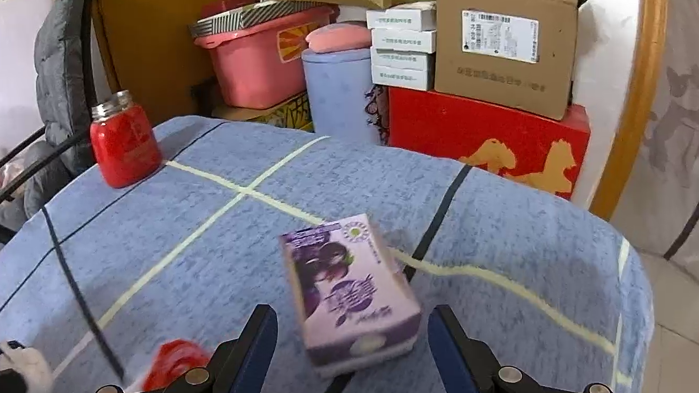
the purple box real width:
4.9 centimetres
farther target (the small red jar, the purple box):
the small red jar
